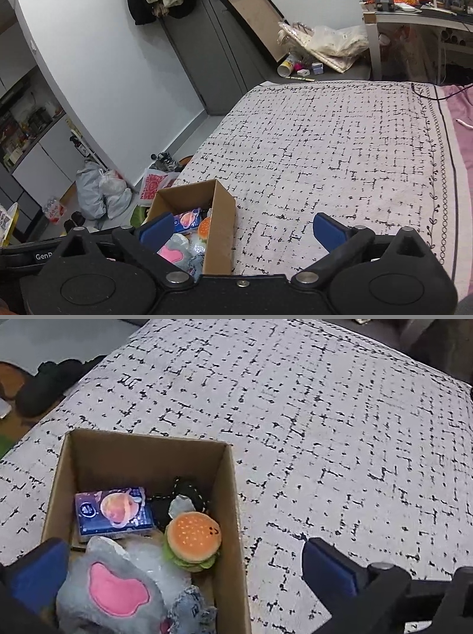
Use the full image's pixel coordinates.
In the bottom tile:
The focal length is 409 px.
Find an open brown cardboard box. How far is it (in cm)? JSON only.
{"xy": [229, 497], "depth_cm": 35.6}
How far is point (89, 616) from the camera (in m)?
0.279
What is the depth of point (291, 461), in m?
0.494
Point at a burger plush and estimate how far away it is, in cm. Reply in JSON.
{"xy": [194, 536], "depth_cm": 35.1}
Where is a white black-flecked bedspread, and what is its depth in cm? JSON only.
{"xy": [326, 419], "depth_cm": 56.0}
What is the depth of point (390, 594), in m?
0.080
